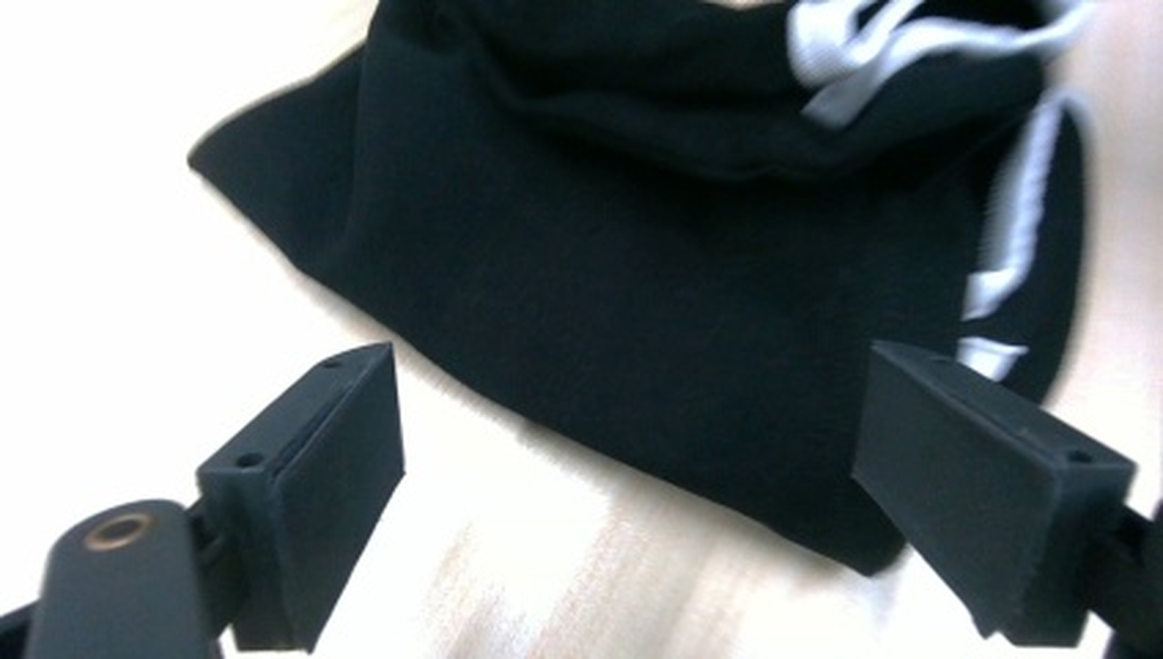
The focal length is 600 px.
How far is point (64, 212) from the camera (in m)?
0.182
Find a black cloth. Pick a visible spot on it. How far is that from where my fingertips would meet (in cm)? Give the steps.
Where the fingertips would meet: pixel (632, 369), depth ≈ 11.4 cm
Black cloth: pixel (549, 177), depth ≈ 18.0 cm
Forward = object depth − fingertip depth = 18.0 − 11.4 = 6.6 cm
Right of the fingertips ≈ -1.9 cm
Down from the fingertips ≈ -5.4 cm
Total distance = √(forward² + right² + down²) = √(6.6² + (-1.9)² + (-5.4)²) = 8.7 cm
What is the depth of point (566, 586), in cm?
13.2
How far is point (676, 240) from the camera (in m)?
0.173
